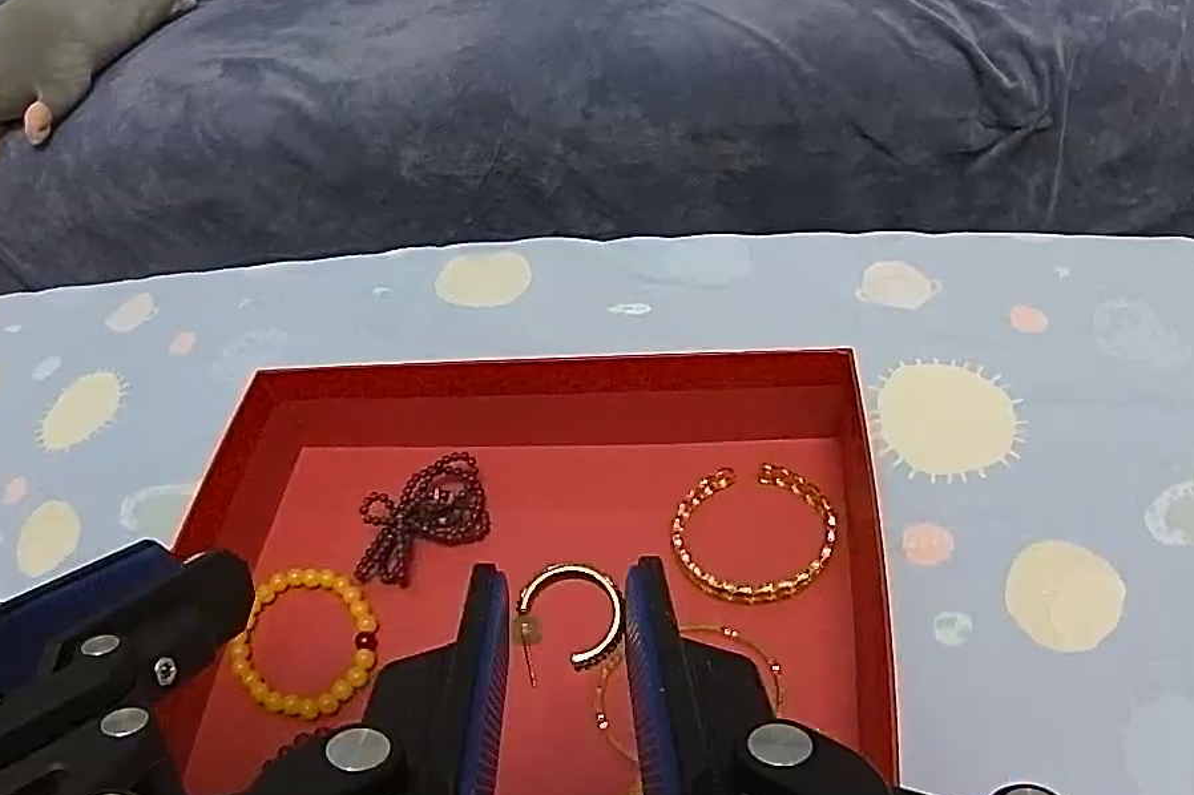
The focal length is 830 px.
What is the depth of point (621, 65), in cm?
76.2
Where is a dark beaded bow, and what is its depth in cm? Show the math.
Pixel: (442, 505)
Opposite edges: (364, 552), (483, 490)
Apparent size = √((483 − 364)² + (552 − 490)²) = 134 px
True size ≈ 5.3 cm
Depth = focal length × true size ÷ apparent size = 830 × 5.3 ÷ 134 = 32.8 cm
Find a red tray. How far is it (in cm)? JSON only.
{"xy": [589, 451], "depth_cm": 33.1}
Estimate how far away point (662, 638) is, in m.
0.098
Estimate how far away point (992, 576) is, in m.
0.259
